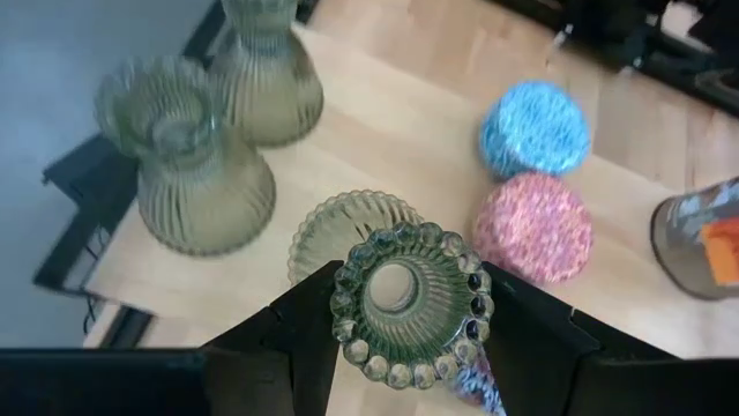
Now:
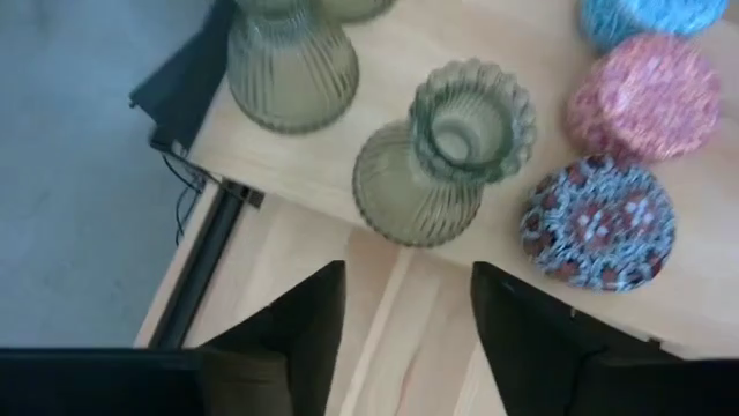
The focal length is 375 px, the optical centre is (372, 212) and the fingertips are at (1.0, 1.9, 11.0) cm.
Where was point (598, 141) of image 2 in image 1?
[497, 265]
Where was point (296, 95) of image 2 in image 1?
[209, 222]
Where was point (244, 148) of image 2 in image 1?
[151, 272]
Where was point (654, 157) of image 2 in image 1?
[543, 282]
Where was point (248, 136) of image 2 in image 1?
[157, 261]
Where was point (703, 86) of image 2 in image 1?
[577, 218]
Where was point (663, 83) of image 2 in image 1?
[545, 216]
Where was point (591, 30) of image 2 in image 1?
[487, 161]
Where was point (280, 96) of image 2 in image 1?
[192, 224]
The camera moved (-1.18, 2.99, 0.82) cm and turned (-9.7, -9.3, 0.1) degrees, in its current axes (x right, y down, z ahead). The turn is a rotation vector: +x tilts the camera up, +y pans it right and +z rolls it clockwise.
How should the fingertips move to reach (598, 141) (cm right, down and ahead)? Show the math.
Match in image 1: (497, 265)
Lens distortion: small
Corrected for the turn = (497, 265) rotated by (9.7, 9.3, -0.1) degrees = (568, 202)
Disparity in y = 202 − 141 = 61 px
Pixels from centre = 202 − 212 = -10 px
Depth = (focal length × move down − pixels from centre × move ahead) ÷ disparity = (375 × 2.99 − (-10) × 0.82) ÷ 61 = (1121.25 − (-8.2)) ÷ 61 = 1129.45 ÷ 61 = 18.5 cm
Right of the camera ≈ 11.3 cm
Down from the camera ≈ -3.5 cm
Offset = (right, down, depth) − fingertips = (11.3, -3.5, 18.5) − (1.0, 1.9, 11.0) = (10.3, -5.4, 7.5) cm
Between the fingers? no
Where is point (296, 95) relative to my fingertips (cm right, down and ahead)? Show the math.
Match in image 1: (209, 222)
Lens distortion: small
Corrected for the turn = (209, 222) rotated by (9.7, 9.3, -0.1) degrees = (276, 159)
Disparity in y = 159 − 95 = 64 px
Pixels from centre = 159 − 212 = -53 px
Depth = (focal length × move down − pixels from centre × move ahead) ÷ disparity = (375 × 2.99 − (-53) × 0.82) ÷ 64 = (1121.25 − (-43.46)) ÷ 64 = 1164.71 ÷ 64 = 18.2 cm
Right of the camera = (x − centre x) × depth ÷ focal length = (296 − 372) × 18.2 ÷ 375 = -3.7 cm
Down from the camera = (y − centre y) × depth ÷ focal length = (95 − 212) × 18.2 ÷ 375 = -5.7 cm
Offset = (right, down, depth) − fingertips = (-3.7, -5.7, 18.2) − (1.0, 1.9, 11.0) = (-4.7, -7.6, 7.2) cm
Between the fingers? no
